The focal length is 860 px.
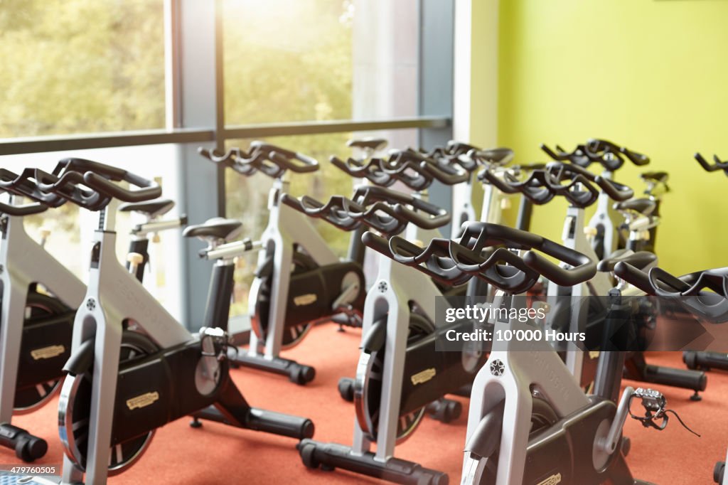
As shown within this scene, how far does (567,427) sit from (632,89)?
350 cm

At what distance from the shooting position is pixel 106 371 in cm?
264

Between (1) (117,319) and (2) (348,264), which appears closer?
(1) (117,319)

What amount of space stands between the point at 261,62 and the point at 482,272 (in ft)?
10.9

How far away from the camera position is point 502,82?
5781 millimetres

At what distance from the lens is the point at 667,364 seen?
4.25 meters

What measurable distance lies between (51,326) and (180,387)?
0.67 meters

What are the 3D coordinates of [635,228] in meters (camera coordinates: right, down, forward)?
(1.09, -0.06, 3.46)

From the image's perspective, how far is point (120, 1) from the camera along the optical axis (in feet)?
13.8

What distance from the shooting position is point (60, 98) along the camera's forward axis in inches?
159

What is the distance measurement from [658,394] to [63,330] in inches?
86.5

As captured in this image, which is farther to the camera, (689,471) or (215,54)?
(215,54)

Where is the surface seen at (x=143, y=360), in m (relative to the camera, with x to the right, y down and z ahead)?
(-0.73, 0.39, 2.85)

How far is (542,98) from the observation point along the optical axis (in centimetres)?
559

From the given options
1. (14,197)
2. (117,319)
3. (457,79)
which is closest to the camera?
(117,319)

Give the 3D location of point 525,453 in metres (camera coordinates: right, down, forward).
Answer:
(0.39, 0.50, 2.06)

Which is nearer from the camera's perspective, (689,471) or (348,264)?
(689,471)

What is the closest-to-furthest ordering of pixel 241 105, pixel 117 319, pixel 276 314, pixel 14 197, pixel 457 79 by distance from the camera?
pixel 117 319, pixel 14 197, pixel 276 314, pixel 241 105, pixel 457 79

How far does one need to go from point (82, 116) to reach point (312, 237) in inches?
48.9

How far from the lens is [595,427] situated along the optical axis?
2.32 m

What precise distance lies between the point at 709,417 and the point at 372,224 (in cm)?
176

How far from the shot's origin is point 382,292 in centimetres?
294

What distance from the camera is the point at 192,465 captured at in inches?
122
